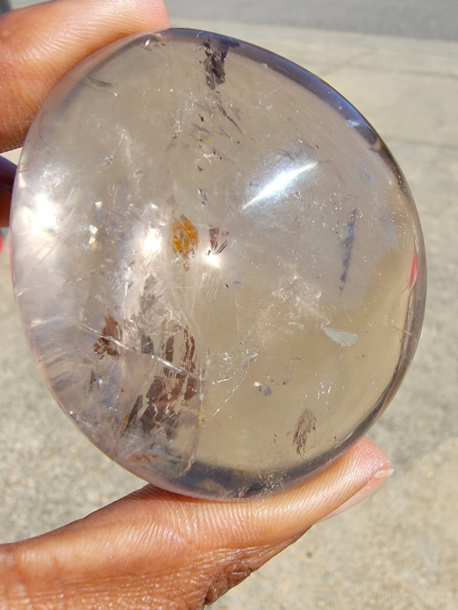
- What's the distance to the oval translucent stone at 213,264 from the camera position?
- The depth is 4 in.
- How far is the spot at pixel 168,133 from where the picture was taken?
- I'd say 4 in.
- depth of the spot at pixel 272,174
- Approximately 5 in.
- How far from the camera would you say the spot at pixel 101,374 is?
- 4 in from the camera.
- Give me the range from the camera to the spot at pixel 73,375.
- About 4 in.
